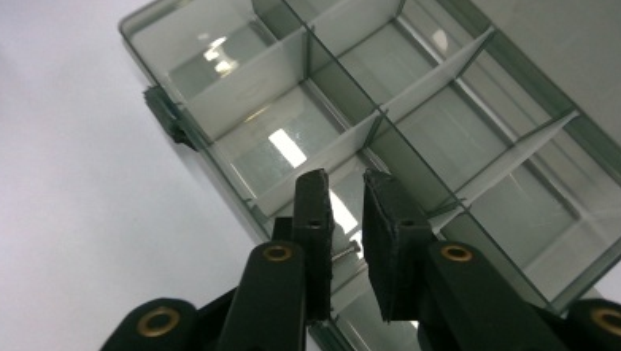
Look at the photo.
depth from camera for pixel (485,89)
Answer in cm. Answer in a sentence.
The distance from the camera to pixel (485,89) is 18.0 centimeters.

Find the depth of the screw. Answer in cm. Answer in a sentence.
The screw sits 15.8 centimeters from the camera.

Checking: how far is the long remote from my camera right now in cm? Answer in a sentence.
There isn't a long remote in this view.

